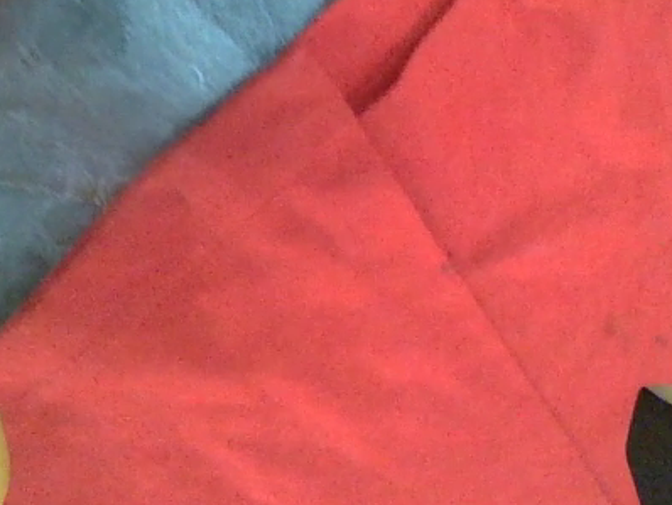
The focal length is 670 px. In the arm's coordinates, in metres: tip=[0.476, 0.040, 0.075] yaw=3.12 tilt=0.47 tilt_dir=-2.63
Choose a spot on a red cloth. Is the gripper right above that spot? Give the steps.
Red cloth: pixel (541, 181)
Spot straight below the gripper: (207, 279)
Gap right in the picture ≈ 0.090 m
Gap up in the picture ≈ 0.014 m
Picture right, in the arm's axes = (cos(yaw), sin(yaw)) = (cos(3.12), sin(3.12)) = (-1.000, 0.022)
Picture up, in the arm's axes = (-sin(yaw), cos(yaw)) = (-0.022, -1.000)
Move = gap right × picture right + gap up × picture up = 0.090 × (-1.000, 0.022) + 0.014 × (-0.022, -1.000) = (-0.090, -0.012) m
Target = tip + move = (0.476, 0.040) + (-0.090, -0.012) = (0.386, 0.028) m
Length of the move = √((-0.090)² + (-0.012)²) = 0.091 m
Lined up (within 0.02 m)? 0.091 ≥ 0.02, so no
